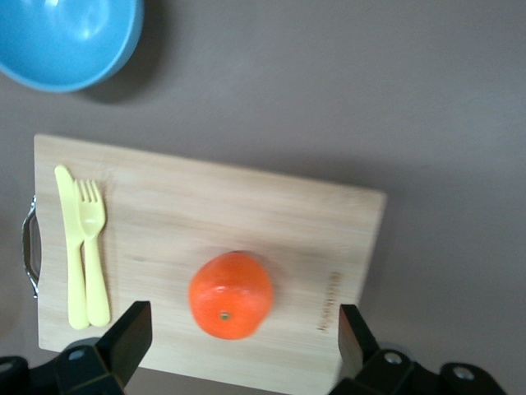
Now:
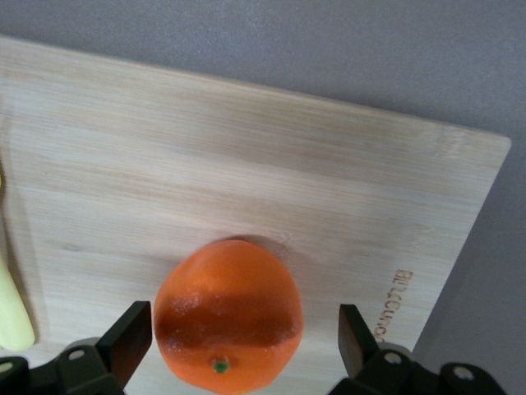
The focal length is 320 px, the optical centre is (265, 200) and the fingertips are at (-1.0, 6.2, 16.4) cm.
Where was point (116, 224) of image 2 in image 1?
[166, 244]
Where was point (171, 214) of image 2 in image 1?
[197, 238]
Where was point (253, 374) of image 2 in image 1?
[243, 324]
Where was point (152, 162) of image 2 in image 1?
[188, 209]
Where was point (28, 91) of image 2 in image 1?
[127, 173]
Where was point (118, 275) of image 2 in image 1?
[165, 276]
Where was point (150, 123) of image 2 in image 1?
[189, 188]
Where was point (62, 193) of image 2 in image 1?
[137, 226]
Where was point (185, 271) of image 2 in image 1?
[205, 268]
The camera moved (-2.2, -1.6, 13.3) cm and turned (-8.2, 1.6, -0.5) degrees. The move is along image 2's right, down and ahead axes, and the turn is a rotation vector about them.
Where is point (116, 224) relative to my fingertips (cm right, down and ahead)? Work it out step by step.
In image 1: (166, 244)
Lens distortion: small
Without the rotation = (166, 244) rotated by (8.2, -1.6, 0.5) degrees = (157, 197)
Parallax in x = 157 − 116 = 41 px
Pixels from centre = 157 − 265 = -108 px
Depth = (focal length × move right − pixels from centre × move ahead) / parallax = (320 × (-2.2) − (-108) × 13.3) / 41 = (-704 − (-1436.4)) / 41 = 732.4 / 41 = 17.9 cm
Right of the camera = (x − centre x) × depth / focal length = (116 − 265) × 17.9 / 320 = -8.3 cm
Down from the camera = (y − centre y) × depth / focal length = (224 − 200) × 17.9 / 320 = 1.3 cm
From the fingertips = (right, down, depth) − fingertips = (-8.3, 1.3, 17.9) − (-1.0, 6.2, 16.4) = (-7.3, -4.9, 1.5) cm
Between the fingers? no
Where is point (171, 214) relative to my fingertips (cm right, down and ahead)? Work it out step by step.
In image 1: (197, 238)
Lens distortion: small
Without the rotation = (197, 238) rotated by (8.2, -1.6, 0.5) degrees = (188, 191)
Parallax in y = 191 − 214 = -23 px
Pixels from centre = 191 − 200 = -9 px
Depth = (focal length × move down − pixels from centre × move ahead) / parallax = (320 × (-1.6) − (-9) × 13.3) / (-23) = (-512 − (-119.7)) / (-23) = -392.3 / (-23) = 17.1 cm
Right of the camera = (x − centre x) × depth / focal length = (171 − 265) × 17.1 / 320 = -5.0 cm
Down from the camera = (y − centre y) × depth / focal length = (214 − 200) × 17.1 / 320 = 0.7 cm
From the fingertips = (right, down, depth) − fingertips = (-5.0, 0.7, 17.1) − (-1.0, 6.2, 16.4) = (-4.0, -5.5, 0.7) cm
Between the fingers? no
